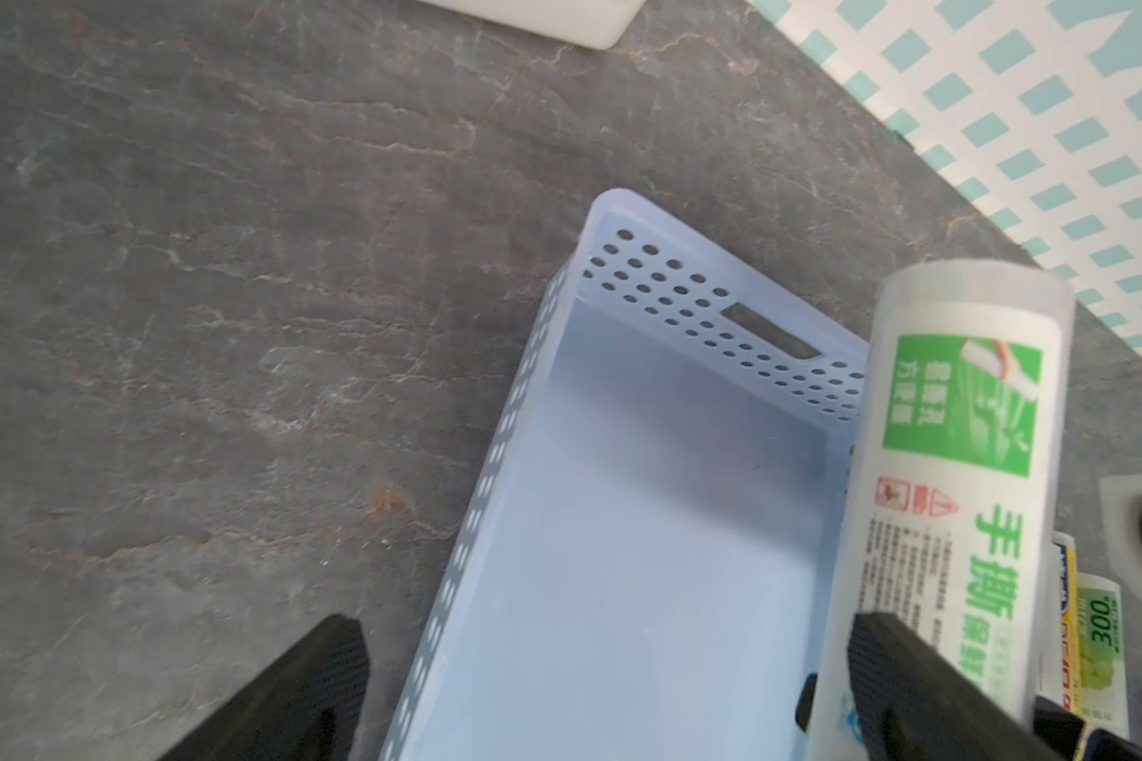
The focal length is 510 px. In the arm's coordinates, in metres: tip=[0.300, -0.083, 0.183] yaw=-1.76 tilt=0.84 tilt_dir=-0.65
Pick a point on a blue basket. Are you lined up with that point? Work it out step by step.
Blue basket: at (616, 659)
Going straight down, the gripper lands at: (441, 563)
Gap right in the picture ≈ 0.093 m
Gap up in the picture ≈ -0.048 m
Picture right, in the arm's axes = (cos(yaw), sin(yaw)) = (cos(-1.76), sin(-1.76)) = (-0.188, -0.982)
Picture up, in the arm's axes = (-sin(yaw), cos(yaw)) = (0.982, -0.188)
Move = gap right × picture right + gap up × picture up = 0.093 × (-0.188, -0.982) + (-0.048) × (0.982, -0.188) = (-0.065, -0.082) m
New position = tip + move = (0.300, -0.083) + (-0.065, -0.082) = (0.235, -0.165) m
Length of the move = √((-0.065)² + (-0.082)²) = 0.105 m
Lined up (within 0.02 m)? 0.105 ≥ 0.02, so no
